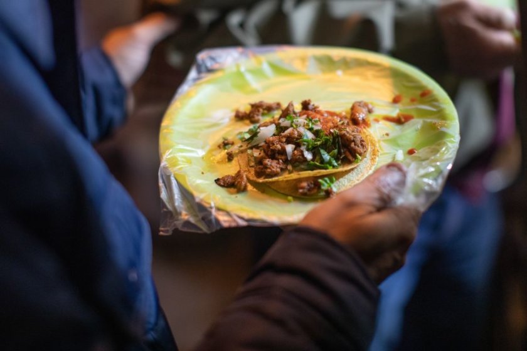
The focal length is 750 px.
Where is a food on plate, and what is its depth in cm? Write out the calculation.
Pixel: (302, 148)
Endpoints: (227, 155), (376, 142)
Size in the image = √((376 - 227)² + (155 - 142)²) = 150 px
Physical size ≈ 11.3 cm
Distance = focal length × physical size / size in the image = 750 × 11.3 / 150 = 56.5 cm
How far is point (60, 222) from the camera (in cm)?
50.0
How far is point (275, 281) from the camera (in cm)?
47.7
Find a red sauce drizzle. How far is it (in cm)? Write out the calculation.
Pixel: (399, 118)
Endpoints: (383, 119), (414, 117)
Size in the image = √((414 - 383)² + (119 - 117)²) = 31 px
Physical size ≈ 2.5 cm
Distance = focal length × physical size / size in the image = 750 × 2.5 / 31 = 60.5 cm
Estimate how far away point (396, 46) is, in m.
0.72
